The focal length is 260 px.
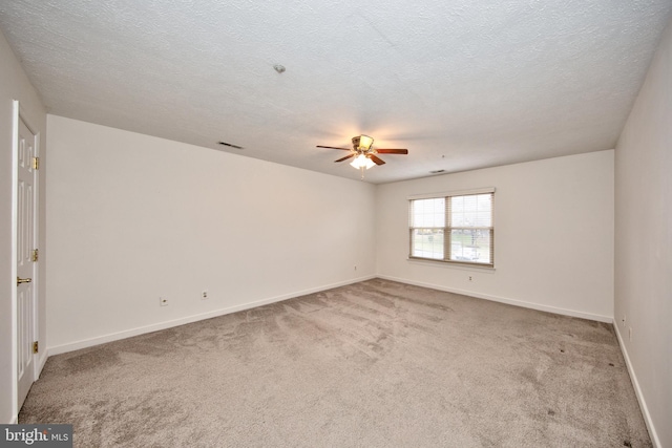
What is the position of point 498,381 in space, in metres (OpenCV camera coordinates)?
(1.42, 1.38, 2.23)

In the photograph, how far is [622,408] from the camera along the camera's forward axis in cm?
191

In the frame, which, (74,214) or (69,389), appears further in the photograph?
(74,214)

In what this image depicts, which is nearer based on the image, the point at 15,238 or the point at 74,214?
the point at 15,238

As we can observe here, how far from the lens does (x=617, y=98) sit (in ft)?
7.08

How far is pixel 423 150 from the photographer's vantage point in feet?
11.8

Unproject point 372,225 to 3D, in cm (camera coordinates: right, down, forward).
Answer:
(92, 3, 646)

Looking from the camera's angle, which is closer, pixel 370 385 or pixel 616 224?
pixel 370 385

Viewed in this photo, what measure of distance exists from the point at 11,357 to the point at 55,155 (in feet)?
6.85

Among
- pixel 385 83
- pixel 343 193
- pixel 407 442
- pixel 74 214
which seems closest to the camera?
pixel 407 442

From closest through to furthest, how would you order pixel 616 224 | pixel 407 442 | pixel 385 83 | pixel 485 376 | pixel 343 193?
pixel 407 442
pixel 385 83
pixel 485 376
pixel 616 224
pixel 343 193

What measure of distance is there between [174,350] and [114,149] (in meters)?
2.41

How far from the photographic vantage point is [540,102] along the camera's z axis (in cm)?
224

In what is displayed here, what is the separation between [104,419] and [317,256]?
3711mm

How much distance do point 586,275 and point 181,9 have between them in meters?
5.44

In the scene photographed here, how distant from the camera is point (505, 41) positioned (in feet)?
4.95

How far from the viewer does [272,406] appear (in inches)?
76.2

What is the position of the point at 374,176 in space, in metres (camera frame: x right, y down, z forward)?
(0.81, -1.00, 5.42)

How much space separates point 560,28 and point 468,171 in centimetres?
374

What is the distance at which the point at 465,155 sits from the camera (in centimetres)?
388

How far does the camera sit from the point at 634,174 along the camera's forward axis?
2.34 m

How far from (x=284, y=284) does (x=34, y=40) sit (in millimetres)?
3907

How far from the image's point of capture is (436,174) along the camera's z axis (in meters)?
5.27
